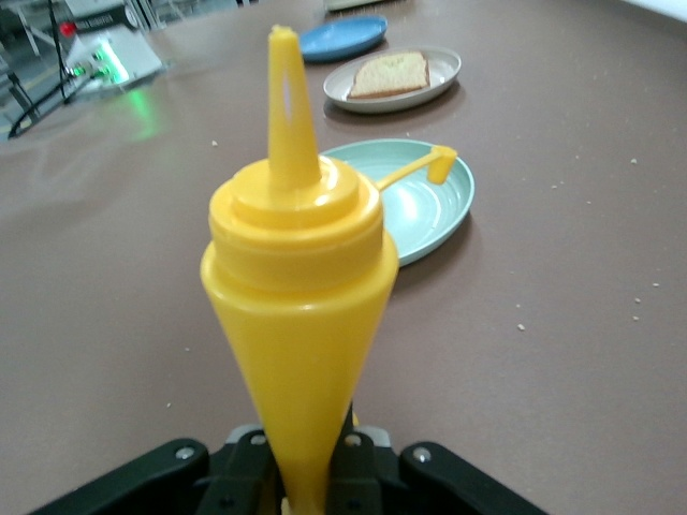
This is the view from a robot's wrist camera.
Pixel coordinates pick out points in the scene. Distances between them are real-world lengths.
est. distance pixel (434,194) to pixel (351,271): 12.6 inches.
the yellow squeeze bottle at (295,290) to pixel (612,202) dist: 13.8 inches.
distance pixel (379,46) to pixel (379,336): 26.8 inches.
the yellow squeeze bottle at (295,290) camera distance: 3.2 inches.
